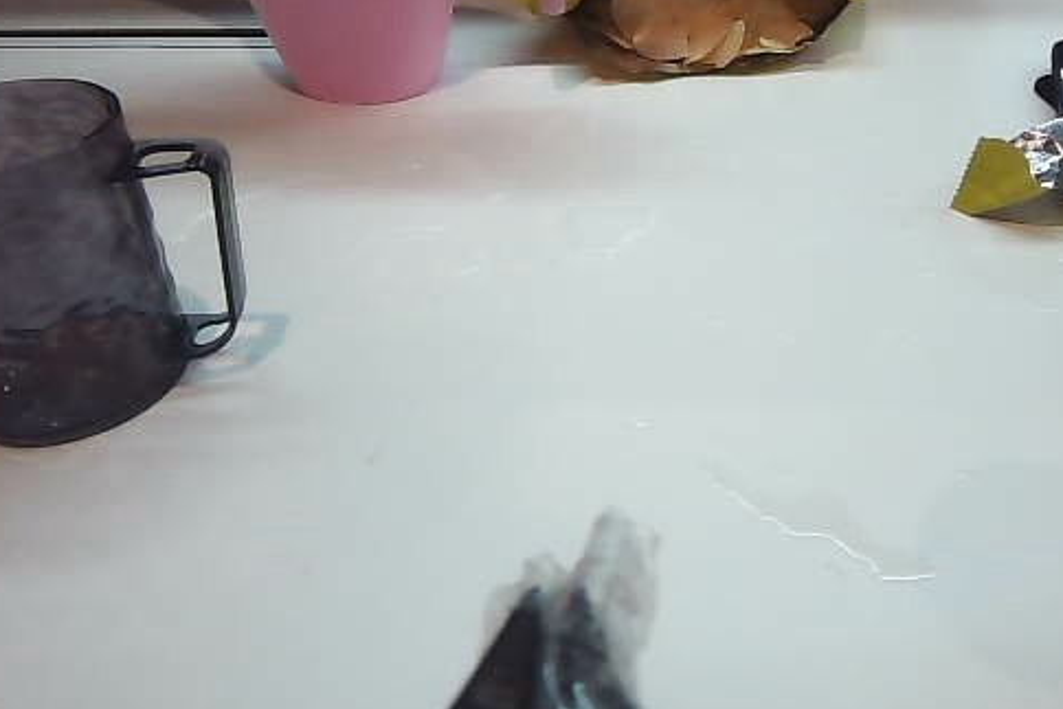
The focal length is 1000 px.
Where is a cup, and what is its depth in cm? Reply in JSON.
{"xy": [45, 257], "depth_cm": 29.6}
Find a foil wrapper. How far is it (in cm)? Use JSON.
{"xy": [1044, 163], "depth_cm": 41.5}
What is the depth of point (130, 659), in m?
0.26
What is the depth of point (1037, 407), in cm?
32.9
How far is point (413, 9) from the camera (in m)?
0.53
